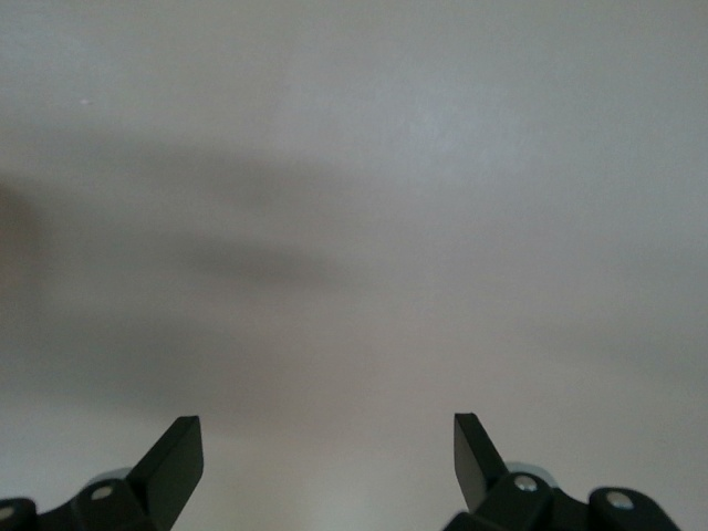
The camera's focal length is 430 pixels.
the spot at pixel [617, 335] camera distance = 0.466 m
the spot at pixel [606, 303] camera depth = 0.455 m
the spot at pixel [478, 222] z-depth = 0.429 m
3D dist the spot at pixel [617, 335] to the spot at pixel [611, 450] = 0.151 m
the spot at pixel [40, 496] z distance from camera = 0.511 m
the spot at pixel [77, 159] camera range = 0.407 m
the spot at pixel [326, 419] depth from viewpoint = 0.489 m
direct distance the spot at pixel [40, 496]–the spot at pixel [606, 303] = 0.692 m
